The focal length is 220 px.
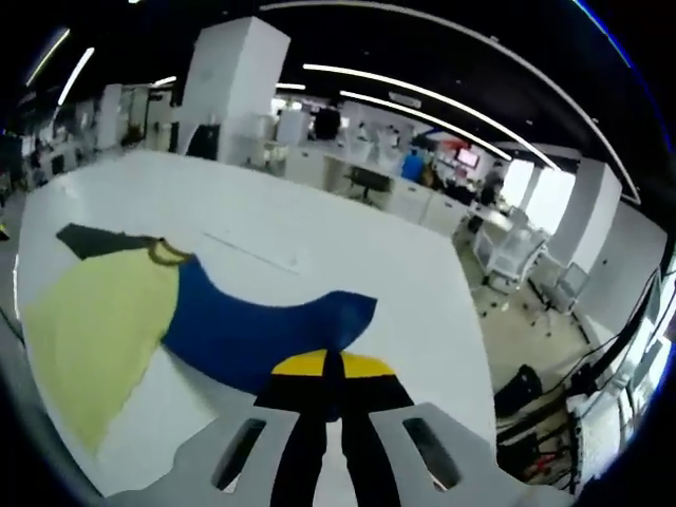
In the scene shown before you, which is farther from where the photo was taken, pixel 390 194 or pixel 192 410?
pixel 390 194

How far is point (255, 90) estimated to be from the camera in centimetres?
234.6

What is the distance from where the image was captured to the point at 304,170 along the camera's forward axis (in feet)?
7.65

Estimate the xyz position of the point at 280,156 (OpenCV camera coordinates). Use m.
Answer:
(-0.948, -1.718, 3.608)

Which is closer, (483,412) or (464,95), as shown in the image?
(483,412)

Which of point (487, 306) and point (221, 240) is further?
point (487, 306)

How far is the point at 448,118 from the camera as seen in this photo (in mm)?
4514

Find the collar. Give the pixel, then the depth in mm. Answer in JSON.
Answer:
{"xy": [167, 250], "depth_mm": 406}

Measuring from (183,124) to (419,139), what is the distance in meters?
5.18

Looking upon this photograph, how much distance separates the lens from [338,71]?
370.6cm

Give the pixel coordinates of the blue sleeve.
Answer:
(264, 327)

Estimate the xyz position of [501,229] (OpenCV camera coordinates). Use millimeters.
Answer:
(2051, -303, 2189)

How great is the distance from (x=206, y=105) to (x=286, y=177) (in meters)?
1.63

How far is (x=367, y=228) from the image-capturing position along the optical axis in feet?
2.52

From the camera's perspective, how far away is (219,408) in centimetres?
20.3

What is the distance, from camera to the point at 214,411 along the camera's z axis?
19.7 centimetres

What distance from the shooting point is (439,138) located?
469.2 cm

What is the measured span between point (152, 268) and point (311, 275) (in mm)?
351

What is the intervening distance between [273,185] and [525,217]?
440.8cm
